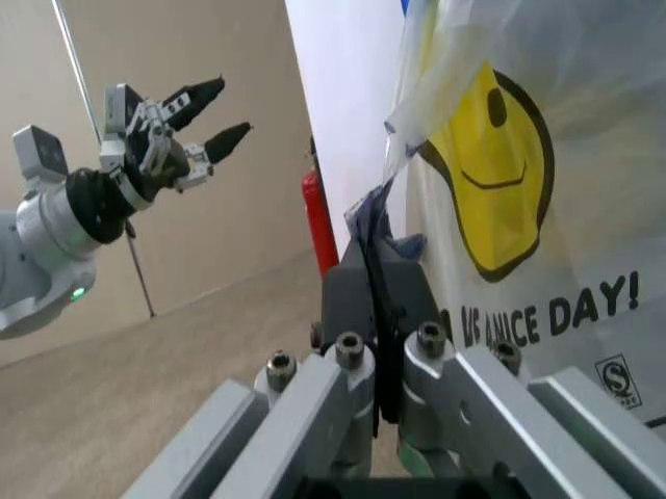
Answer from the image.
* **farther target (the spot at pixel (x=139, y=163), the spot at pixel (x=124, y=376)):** spot at pixel (x=124, y=376)
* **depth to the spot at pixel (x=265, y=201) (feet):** 7.5
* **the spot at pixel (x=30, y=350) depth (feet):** 7.2
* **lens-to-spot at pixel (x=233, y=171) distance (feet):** 7.3
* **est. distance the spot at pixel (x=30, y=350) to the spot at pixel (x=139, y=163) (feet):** 8.6
